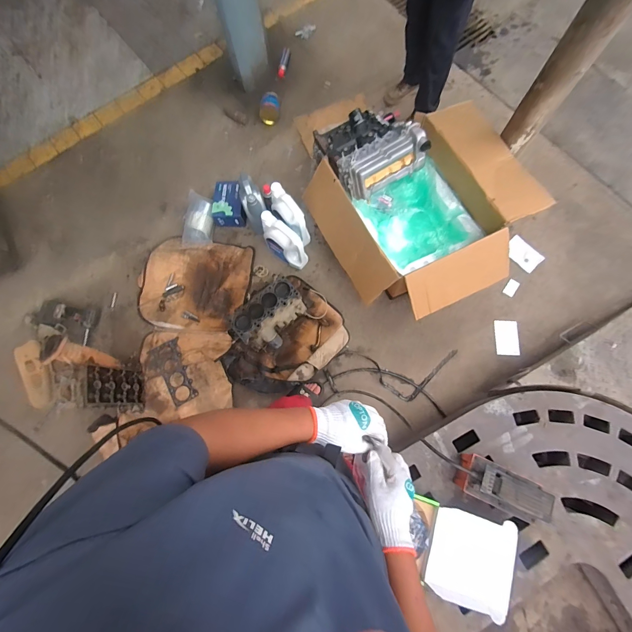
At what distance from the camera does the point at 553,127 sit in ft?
5.998

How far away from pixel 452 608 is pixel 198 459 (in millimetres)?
1243

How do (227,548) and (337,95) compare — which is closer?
(227,548)

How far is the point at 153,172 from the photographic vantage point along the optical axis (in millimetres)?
1666

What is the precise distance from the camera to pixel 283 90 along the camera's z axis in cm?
182.7

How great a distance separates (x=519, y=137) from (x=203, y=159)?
1555 mm

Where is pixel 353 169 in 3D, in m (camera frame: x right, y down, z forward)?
(0.165, -0.651, 1.367)

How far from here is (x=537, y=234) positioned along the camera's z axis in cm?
165.5

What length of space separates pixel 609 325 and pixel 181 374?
6.708 feet

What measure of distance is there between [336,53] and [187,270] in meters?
1.624

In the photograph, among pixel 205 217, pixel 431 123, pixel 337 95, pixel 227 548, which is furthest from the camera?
pixel 337 95

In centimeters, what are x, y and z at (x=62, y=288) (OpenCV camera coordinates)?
(-133.9, -14.3, 162.9)

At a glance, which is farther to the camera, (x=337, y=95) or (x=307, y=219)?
(x=337, y=95)

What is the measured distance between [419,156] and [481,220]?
0.408 meters

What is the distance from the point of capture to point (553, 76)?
3.693 feet

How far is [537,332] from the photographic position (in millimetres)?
1512

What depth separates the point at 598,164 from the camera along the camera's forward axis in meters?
1.800

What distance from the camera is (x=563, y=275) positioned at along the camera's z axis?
5.128 feet

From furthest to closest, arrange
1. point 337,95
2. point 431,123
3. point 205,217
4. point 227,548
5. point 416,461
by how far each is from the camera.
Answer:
point 337,95 → point 205,217 → point 431,123 → point 416,461 → point 227,548

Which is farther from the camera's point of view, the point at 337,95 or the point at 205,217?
the point at 337,95

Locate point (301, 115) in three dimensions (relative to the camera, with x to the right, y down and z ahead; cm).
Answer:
(-8.5, -116.4, 178.9)

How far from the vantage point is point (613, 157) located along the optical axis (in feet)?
5.747

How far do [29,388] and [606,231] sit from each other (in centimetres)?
304.9
